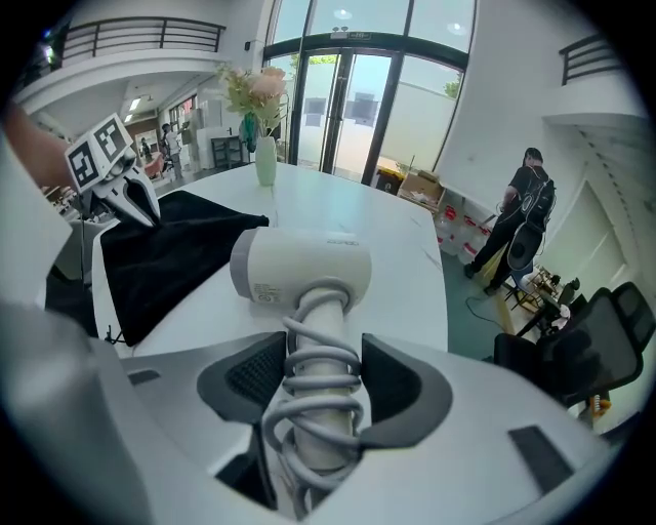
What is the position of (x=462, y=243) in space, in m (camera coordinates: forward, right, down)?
(1.548, 1.706, -0.171)

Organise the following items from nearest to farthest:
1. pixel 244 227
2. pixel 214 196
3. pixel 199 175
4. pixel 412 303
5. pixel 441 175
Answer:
pixel 412 303
pixel 244 227
pixel 214 196
pixel 441 175
pixel 199 175

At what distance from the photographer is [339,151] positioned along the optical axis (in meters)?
2.466

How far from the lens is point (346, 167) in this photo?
259.4cm

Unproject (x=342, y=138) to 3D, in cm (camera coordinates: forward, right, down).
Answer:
(230.9, 31.1, -205.9)

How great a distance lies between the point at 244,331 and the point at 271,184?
0.384m

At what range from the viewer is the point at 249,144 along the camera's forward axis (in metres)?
2.583

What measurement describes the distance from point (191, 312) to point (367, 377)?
17.9 centimetres

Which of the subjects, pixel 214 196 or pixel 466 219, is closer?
pixel 214 196

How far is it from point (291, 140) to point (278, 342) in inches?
138.60

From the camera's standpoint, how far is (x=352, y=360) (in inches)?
3.12

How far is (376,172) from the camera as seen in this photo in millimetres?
2332

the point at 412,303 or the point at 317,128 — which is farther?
the point at 317,128

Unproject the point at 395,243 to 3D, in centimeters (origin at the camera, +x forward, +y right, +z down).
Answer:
(27.6, 13.1, -2.6)

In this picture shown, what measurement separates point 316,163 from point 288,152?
668 mm

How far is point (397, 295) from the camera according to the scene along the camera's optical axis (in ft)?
0.622

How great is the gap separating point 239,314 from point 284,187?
0.358m

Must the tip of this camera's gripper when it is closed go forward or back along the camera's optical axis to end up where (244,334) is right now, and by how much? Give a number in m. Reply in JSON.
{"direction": "forward", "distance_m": 0.023}

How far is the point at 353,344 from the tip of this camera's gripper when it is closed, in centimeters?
5.9

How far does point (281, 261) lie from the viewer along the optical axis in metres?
0.107

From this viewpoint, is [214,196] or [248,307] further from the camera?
[214,196]

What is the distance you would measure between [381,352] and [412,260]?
0.717ft

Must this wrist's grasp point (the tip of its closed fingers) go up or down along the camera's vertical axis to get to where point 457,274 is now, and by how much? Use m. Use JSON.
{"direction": "down", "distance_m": 0.143}

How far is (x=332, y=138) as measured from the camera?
7.684ft

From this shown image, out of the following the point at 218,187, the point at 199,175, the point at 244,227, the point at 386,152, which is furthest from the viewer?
the point at 199,175

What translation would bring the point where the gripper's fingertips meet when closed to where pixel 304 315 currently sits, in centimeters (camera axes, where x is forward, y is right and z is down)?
(-0.8, -0.6, -1.5)

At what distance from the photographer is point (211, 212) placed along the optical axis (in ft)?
0.819
